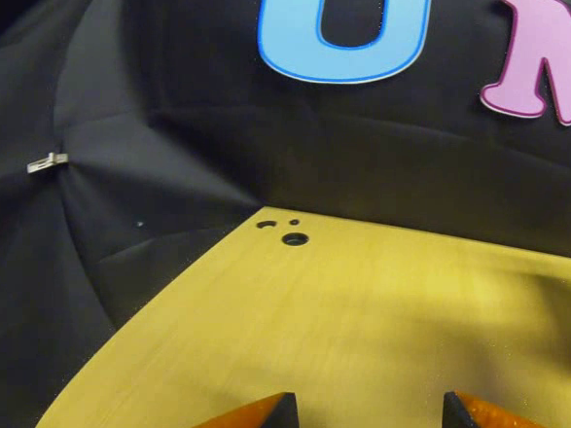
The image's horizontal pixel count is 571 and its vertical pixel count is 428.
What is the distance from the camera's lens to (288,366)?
1.046ft

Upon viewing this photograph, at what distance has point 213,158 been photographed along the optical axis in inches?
26.94

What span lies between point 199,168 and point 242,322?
0.439 m

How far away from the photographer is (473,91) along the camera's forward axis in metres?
0.418

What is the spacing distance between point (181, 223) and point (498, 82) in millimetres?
741

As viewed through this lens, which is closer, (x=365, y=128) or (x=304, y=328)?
(x=304, y=328)

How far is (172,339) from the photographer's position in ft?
1.190

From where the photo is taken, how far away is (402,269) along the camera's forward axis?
505 millimetres

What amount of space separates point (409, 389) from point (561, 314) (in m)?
0.336

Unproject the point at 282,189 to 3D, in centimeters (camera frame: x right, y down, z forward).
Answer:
(-0.8, -6.1, 67.7)

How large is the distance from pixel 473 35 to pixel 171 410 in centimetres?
71.9

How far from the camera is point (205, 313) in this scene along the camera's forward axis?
0.417m

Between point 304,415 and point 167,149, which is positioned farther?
point 167,149

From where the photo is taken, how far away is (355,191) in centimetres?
61.6

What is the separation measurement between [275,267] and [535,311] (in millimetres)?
457

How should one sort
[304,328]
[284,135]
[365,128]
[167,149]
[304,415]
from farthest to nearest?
1. [167,149]
2. [284,135]
3. [365,128]
4. [304,328]
5. [304,415]

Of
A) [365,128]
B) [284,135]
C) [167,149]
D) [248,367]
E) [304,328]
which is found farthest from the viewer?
[167,149]

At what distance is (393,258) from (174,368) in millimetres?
426

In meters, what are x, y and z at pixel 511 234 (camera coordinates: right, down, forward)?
(0.464, 0.034, 0.523)

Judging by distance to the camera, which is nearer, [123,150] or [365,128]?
[365,128]

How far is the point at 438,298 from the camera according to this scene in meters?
0.422

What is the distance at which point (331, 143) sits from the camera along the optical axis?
1.889ft

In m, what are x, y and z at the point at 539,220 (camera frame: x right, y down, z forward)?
(0.503, -0.007, 0.476)
